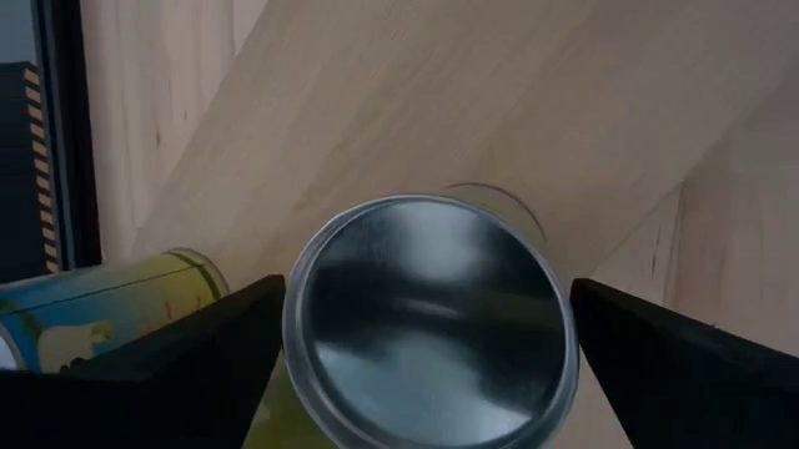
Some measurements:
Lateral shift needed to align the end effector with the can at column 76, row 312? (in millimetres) left by 135 mm
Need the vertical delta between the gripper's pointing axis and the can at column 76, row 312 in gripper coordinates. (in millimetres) down by 27 mm
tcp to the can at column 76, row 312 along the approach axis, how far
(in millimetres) 36 mm
